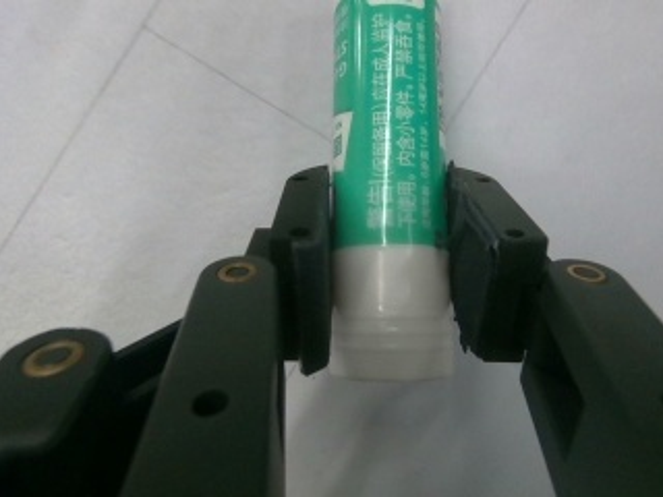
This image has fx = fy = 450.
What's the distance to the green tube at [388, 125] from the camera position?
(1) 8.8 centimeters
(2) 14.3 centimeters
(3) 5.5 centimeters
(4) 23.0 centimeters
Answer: 1
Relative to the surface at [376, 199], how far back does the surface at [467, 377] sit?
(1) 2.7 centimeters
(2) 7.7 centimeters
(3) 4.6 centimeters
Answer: 1
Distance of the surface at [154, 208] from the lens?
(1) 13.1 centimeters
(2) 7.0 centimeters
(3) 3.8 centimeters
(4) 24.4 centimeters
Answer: 1
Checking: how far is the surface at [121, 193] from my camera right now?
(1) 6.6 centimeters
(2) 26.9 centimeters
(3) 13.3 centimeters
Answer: 3
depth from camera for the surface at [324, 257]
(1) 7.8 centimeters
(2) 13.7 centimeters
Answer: 1
